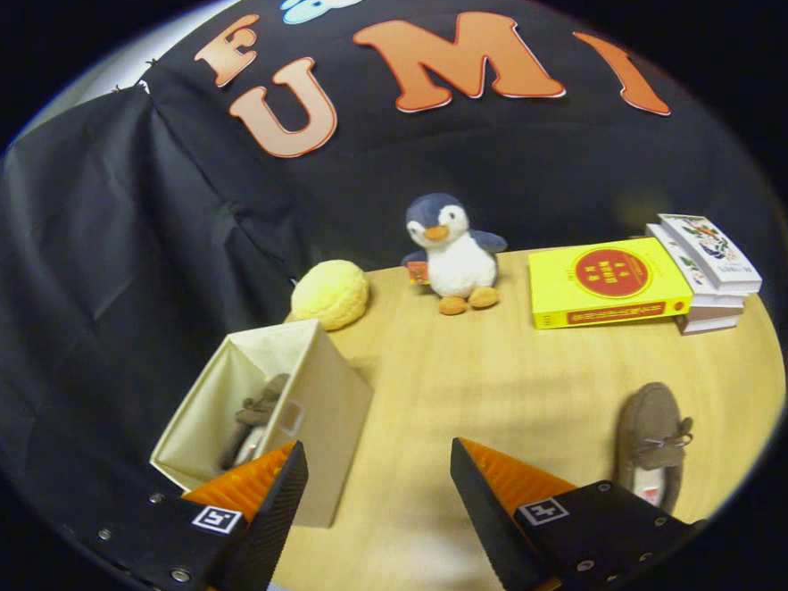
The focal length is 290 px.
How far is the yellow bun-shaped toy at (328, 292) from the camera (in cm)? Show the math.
Real size: about 14.6 cm
Edge pixels: (298, 282), (366, 305)
Size in pixels = sqrt((366 - 298)^2 + (305 - 282)^2) = 72 px
Distance from the camera = focal length * real size / size in pixels = 290 * 14.6 / 72 = 58.8 cm
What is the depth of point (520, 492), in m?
0.082
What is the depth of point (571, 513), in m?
0.056
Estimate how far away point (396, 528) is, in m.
0.275
